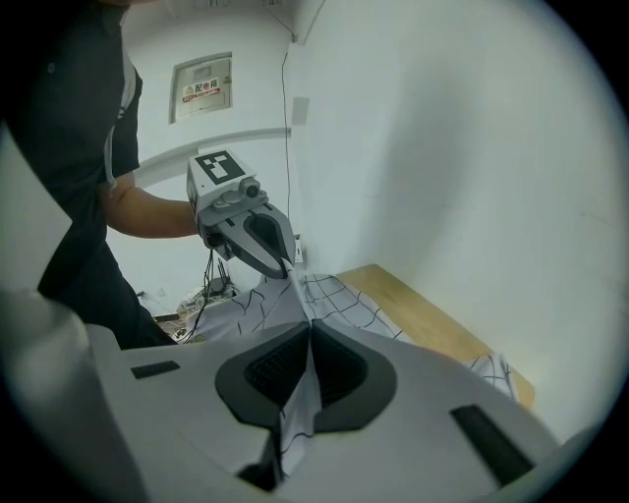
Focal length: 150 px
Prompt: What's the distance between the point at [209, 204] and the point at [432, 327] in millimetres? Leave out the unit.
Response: 466

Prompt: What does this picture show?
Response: Two gripper devices hold a white checked cloth over a wooden surface, with a person standing at the left.

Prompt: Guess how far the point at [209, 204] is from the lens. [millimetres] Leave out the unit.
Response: 166

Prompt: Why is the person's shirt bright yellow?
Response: The person's shirt is actually dark, not bright yellow.

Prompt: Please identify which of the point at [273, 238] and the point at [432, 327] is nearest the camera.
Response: point at [273, 238]

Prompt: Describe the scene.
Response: A person in dark clothing stands at the left in a white-walled room, holding a gripper device with a black and white marker on top. Another gripper is in the foreground, and both are pinching a white cloth with dark grid lines. The cloth lies partly over a light wooden surface next to the wall.

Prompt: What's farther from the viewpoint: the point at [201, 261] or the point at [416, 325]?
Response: point at [201, 261]

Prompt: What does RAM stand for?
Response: Random access memory

